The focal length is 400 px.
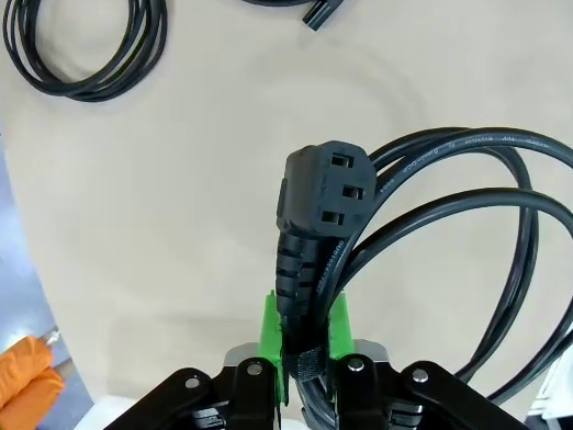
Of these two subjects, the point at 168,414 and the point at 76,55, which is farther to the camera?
the point at 76,55

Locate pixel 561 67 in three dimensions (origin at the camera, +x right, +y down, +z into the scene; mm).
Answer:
(212, -116, 242)

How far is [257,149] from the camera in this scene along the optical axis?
30.8cm

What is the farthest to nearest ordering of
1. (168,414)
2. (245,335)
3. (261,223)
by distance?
1. (245,335)
2. (261,223)
3. (168,414)

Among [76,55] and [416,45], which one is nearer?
[416,45]

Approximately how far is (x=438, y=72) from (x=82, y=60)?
0.29 metres

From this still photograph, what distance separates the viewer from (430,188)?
300mm

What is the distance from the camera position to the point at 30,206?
14.41 inches

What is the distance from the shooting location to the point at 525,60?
0.25 m

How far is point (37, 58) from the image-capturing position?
0.29 metres

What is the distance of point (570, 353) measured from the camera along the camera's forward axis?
524mm

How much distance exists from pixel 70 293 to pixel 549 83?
1.688 feet

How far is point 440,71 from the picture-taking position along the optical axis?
0.26m

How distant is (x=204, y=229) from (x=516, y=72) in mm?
287

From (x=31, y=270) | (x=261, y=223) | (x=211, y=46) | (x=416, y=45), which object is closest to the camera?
(x=416, y=45)

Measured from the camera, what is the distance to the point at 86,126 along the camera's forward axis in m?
0.32

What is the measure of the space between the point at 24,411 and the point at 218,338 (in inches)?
52.92

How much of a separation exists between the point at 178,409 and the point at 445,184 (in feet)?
0.88

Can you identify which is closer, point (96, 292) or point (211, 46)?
point (211, 46)

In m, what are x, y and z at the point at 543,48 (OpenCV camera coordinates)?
(0.194, -0.128, 0.239)

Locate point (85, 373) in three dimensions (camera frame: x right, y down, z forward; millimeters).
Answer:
(-278, 215, 469)

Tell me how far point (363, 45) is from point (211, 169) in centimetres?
15.4

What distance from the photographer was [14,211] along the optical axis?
1.55 metres
